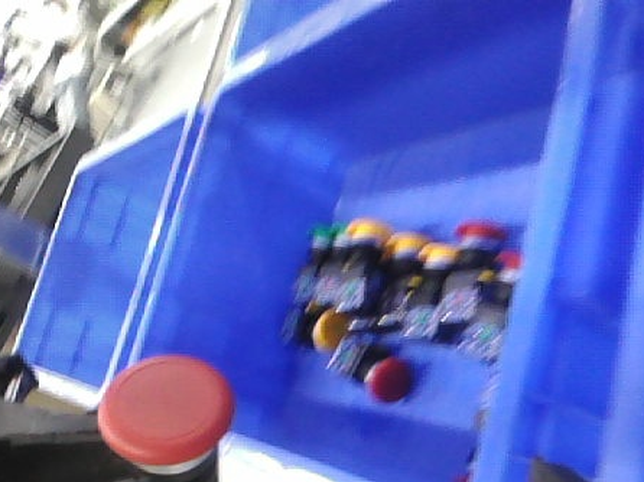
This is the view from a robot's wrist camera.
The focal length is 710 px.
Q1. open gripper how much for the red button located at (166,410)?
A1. ~4 cm

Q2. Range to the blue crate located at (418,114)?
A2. ~60 cm

